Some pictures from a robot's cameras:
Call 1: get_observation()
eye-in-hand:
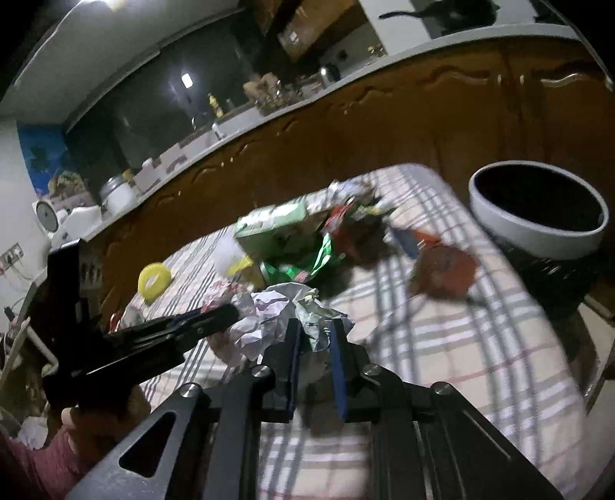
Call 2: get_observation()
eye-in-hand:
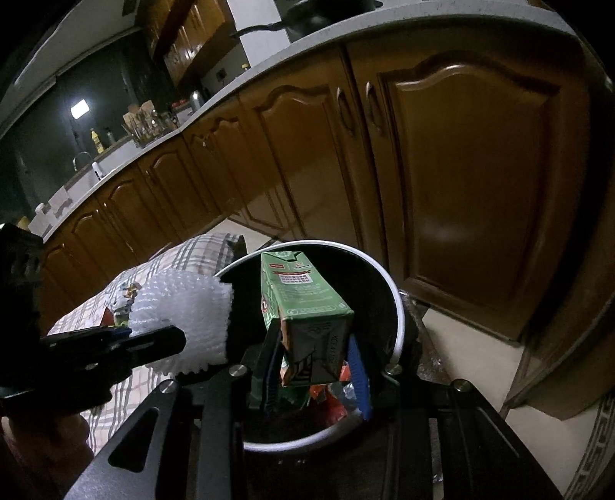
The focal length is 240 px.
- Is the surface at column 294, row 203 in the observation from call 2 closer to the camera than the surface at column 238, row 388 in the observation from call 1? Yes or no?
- No.
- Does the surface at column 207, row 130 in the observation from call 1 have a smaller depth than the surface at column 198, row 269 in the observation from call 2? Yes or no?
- No.
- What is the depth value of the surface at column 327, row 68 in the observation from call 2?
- 14 in.
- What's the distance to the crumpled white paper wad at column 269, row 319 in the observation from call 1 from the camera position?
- 6 in.
